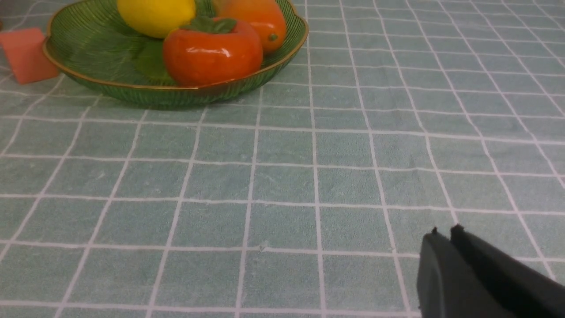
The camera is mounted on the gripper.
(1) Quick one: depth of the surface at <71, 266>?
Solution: About 238 mm from the camera.
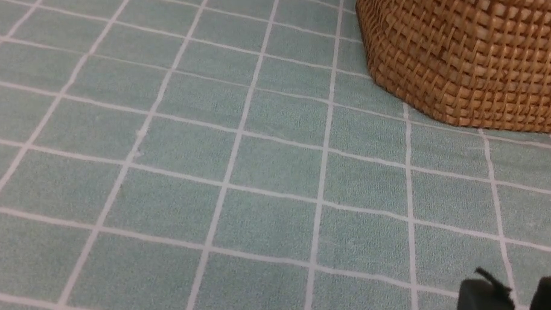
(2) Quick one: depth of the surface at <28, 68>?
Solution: About 302 mm from the camera.
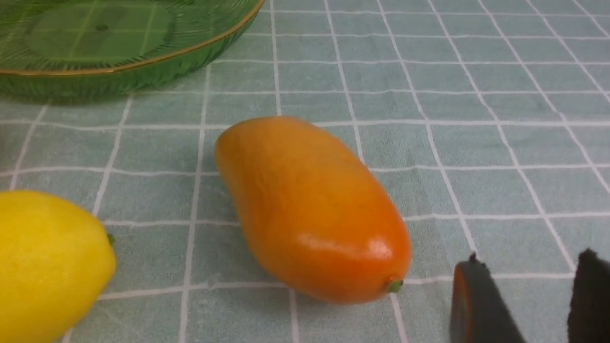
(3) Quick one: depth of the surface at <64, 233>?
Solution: About 199 mm from the camera.
